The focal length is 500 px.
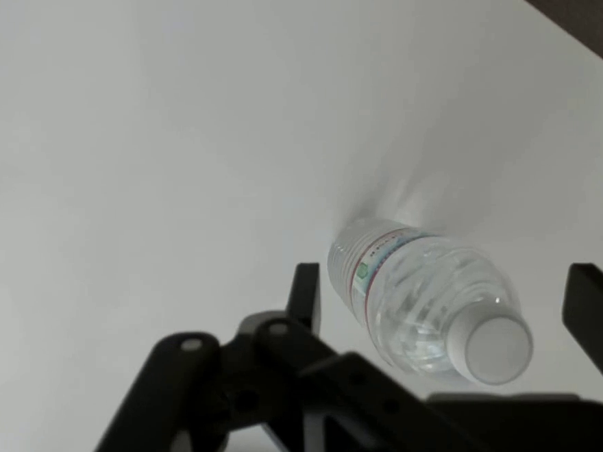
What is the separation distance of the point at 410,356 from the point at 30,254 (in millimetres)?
262

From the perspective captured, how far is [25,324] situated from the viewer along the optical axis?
0.342 m

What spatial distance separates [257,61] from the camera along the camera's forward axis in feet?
1.100

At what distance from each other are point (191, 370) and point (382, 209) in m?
0.264

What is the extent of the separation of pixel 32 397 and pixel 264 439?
0.154 m

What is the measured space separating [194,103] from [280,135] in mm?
59

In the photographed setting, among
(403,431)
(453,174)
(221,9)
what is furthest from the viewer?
(453,174)

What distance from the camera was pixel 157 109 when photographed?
33.4 cm

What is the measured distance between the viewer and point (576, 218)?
14.24 inches

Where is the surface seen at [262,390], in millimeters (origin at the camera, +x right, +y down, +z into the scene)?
(-9, 37, 116)

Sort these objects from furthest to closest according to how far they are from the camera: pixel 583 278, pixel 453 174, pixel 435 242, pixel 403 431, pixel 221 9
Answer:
1. pixel 453 174
2. pixel 221 9
3. pixel 435 242
4. pixel 583 278
5. pixel 403 431

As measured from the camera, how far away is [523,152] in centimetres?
35.4

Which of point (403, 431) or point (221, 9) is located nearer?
point (403, 431)

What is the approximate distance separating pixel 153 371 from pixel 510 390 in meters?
0.343

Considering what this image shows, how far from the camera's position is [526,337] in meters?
0.153

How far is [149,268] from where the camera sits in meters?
0.343

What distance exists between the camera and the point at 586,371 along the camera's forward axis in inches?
14.74

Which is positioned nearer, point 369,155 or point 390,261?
point 390,261

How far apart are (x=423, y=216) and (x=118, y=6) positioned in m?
0.241

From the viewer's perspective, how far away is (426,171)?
35.0 centimetres

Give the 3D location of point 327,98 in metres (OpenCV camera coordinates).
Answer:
(0.018, -0.087, 0.341)

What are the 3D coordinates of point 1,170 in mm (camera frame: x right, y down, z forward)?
(-184, -35, 331)

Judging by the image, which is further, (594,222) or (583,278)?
(594,222)
